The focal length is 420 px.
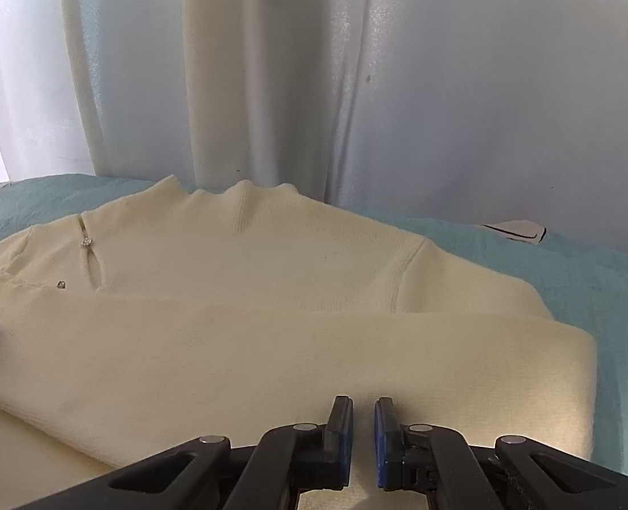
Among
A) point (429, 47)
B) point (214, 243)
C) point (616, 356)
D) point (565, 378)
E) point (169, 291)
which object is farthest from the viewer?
point (429, 47)

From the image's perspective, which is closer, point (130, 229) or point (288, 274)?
point (288, 274)

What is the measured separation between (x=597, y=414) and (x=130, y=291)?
263 mm

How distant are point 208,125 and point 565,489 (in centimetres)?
37.8

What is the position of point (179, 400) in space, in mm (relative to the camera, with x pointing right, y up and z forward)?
(-57, -58, 162)

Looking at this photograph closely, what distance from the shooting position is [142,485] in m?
0.068

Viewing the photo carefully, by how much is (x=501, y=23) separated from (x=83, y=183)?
1.448 ft

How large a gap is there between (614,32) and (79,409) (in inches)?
17.59

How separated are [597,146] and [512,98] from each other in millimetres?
93

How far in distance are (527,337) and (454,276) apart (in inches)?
2.59

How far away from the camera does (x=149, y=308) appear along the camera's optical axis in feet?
0.706

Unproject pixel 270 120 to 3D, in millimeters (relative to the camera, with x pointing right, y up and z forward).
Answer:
(-40, 121, 366)

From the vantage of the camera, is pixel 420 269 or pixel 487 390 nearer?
pixel 487 390

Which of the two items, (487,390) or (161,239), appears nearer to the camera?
(487,390)

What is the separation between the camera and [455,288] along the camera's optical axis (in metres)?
0.215

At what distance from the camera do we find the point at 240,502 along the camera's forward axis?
0.062 m

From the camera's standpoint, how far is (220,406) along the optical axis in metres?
0.158

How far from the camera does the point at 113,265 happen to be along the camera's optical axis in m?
0.269

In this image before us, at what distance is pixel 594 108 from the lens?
30.0 centimetres

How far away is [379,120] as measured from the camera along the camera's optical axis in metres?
0.371

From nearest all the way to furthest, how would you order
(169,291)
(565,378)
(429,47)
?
(565,378), (169,291), (429,47)

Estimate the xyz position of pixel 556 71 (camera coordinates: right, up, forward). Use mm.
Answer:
(199, 166, 297)

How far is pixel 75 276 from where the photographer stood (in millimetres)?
263
